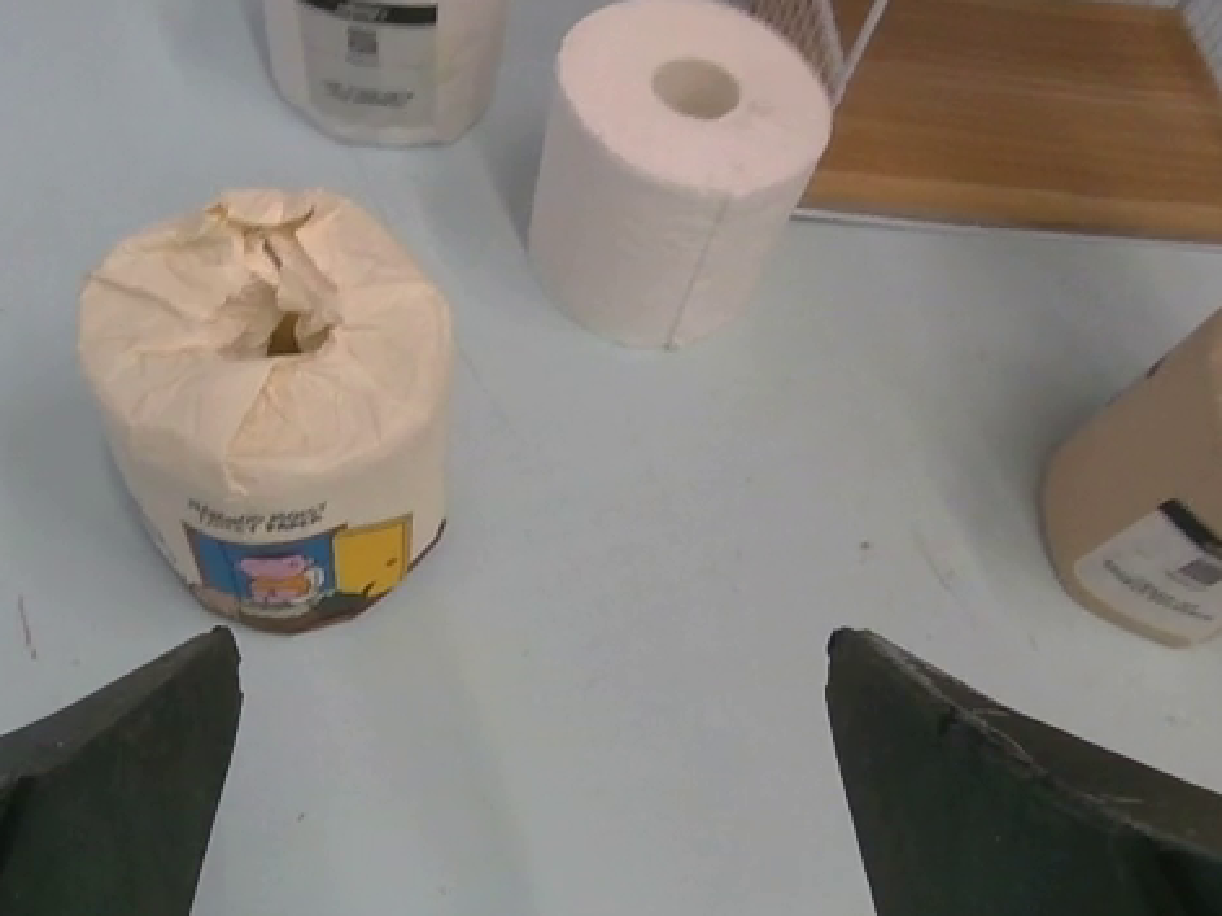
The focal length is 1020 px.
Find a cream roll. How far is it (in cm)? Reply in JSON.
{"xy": [268, 403], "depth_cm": 29.2}
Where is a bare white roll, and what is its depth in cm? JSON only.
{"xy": [678, 164], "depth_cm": 38.1}
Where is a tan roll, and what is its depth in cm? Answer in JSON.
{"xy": [1215, 468], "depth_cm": 35.8}
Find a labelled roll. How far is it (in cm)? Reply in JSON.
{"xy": [382, 6], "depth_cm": 42.4}
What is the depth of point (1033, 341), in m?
0.504
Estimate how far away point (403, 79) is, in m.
0.459
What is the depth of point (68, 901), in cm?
9.6
